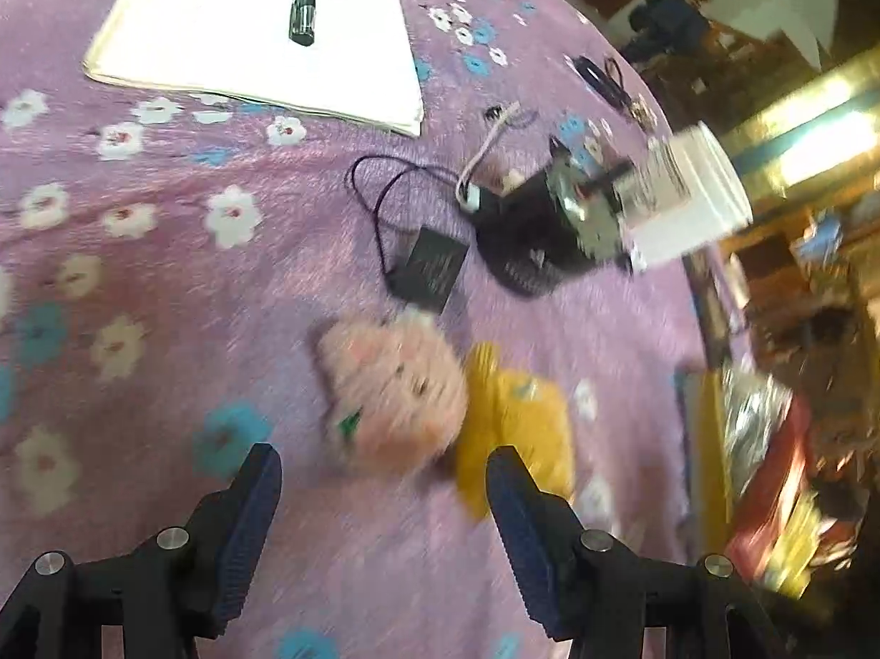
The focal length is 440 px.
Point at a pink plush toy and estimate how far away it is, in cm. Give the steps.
Pixel: (390, 394)
Endpoints: (383, 319), (408, 475)
Apparent size = sqrt((408 - 383)^2 + (475 - 319)^2) = 158 px
True size: about 5.4 cm
Distance = focal length * true size / apparent size = 440 * 5.4 / 158 = 15.0 cm
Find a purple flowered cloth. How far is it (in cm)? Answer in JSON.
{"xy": [100, 326], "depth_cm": 12.6}
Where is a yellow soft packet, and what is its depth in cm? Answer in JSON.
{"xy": [520, 433], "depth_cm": 15.6}
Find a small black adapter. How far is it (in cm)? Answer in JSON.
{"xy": [433, 264], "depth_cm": 18.1}
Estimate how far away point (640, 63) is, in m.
2.316
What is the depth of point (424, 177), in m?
0.208
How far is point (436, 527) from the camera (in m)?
0.166
